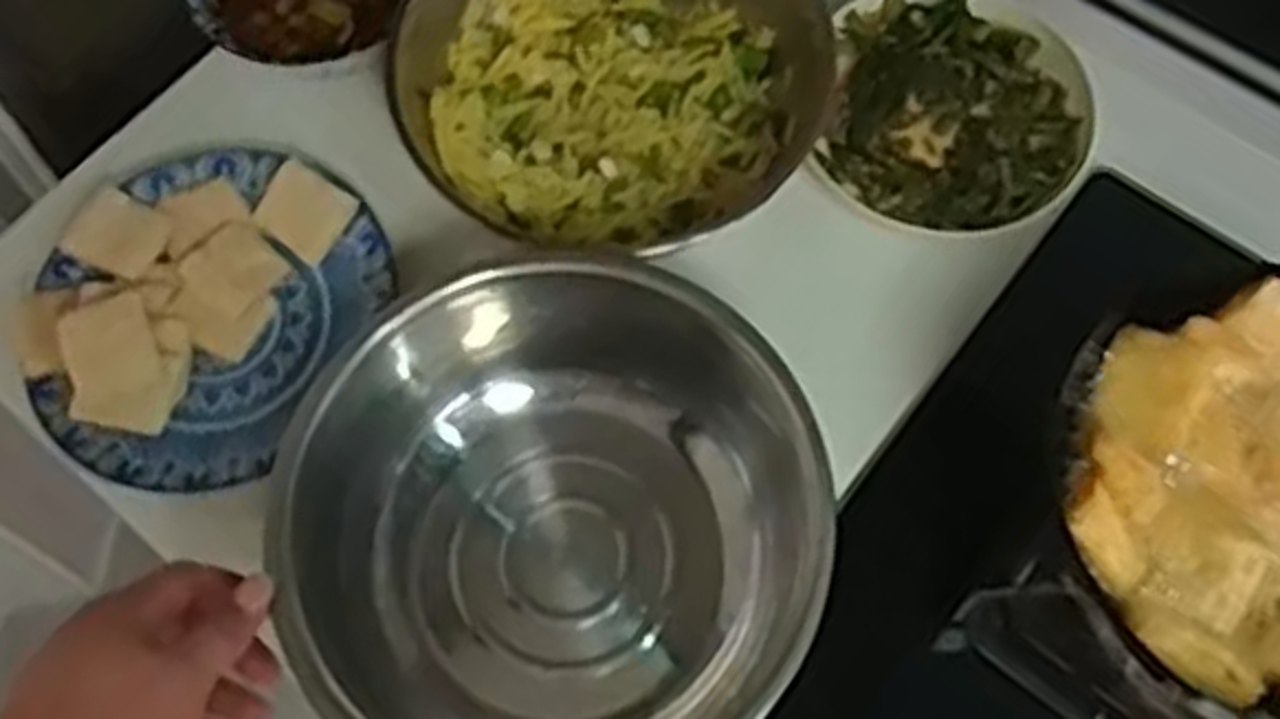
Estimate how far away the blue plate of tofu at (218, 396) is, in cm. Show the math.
Opposite edges: (296, 155), (75, 462)
Real size ≈ 21.3 cm
Apparent size = √((296 - 75)² + (462 - 155)²) = 378 px
Focal length ≈ 1370 px
Distance = focal length × real size / apparent size = 1370 × 21.3 / 378 = 77.2 cm
